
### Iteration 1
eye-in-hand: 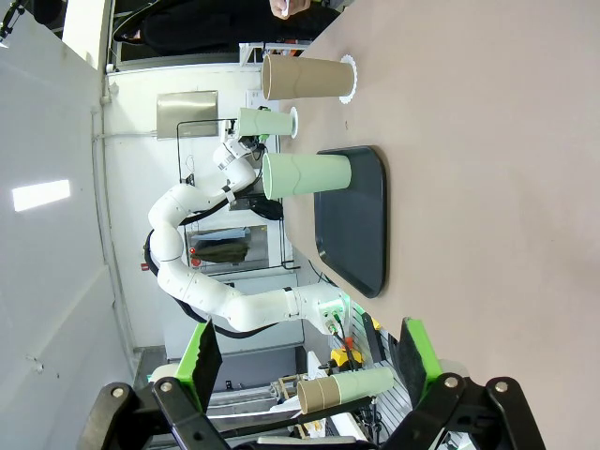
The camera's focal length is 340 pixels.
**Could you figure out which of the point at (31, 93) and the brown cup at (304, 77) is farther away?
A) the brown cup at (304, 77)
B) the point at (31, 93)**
B)


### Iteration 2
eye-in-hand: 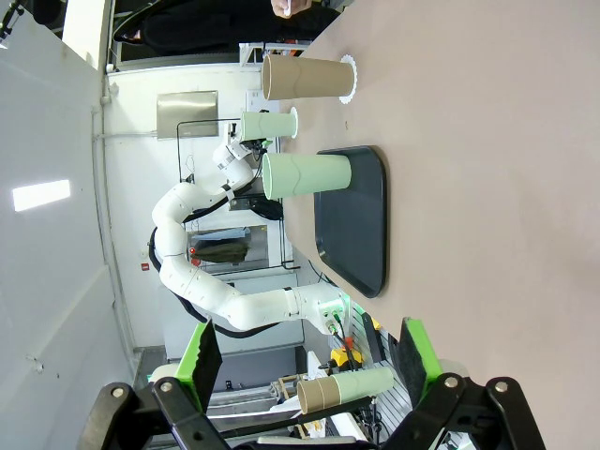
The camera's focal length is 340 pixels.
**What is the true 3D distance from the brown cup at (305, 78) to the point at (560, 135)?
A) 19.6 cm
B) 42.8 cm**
B)

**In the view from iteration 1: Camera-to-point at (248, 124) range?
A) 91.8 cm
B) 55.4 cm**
A)

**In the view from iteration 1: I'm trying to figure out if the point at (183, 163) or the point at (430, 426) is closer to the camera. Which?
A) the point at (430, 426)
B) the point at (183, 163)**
A)


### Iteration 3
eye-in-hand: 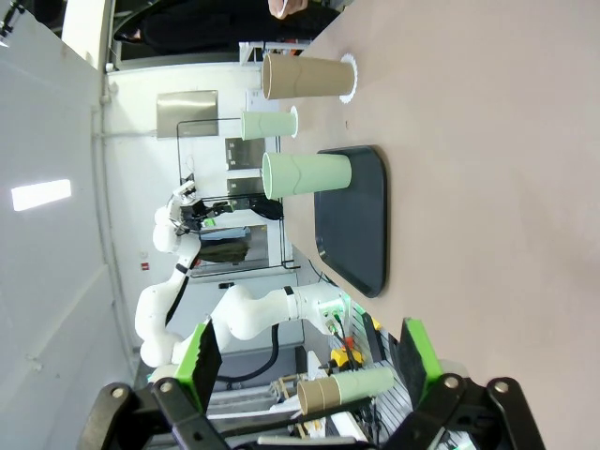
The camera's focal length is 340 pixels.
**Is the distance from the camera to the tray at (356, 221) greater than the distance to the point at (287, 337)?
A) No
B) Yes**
A)

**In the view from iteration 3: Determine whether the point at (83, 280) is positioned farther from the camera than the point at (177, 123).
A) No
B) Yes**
A)

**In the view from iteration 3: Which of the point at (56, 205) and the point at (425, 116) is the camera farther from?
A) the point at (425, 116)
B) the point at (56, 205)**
B)

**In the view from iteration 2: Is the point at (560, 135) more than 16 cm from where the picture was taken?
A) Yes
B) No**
A)

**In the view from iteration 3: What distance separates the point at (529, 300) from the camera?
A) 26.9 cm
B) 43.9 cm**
A)

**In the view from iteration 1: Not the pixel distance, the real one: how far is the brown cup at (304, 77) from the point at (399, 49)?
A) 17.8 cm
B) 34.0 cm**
A)

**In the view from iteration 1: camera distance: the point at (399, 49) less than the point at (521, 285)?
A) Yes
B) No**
B)

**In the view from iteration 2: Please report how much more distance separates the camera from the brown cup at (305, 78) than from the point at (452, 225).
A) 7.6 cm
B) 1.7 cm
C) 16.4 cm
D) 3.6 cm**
C)

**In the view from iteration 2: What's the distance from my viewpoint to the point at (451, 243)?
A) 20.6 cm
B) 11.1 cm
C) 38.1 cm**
C)

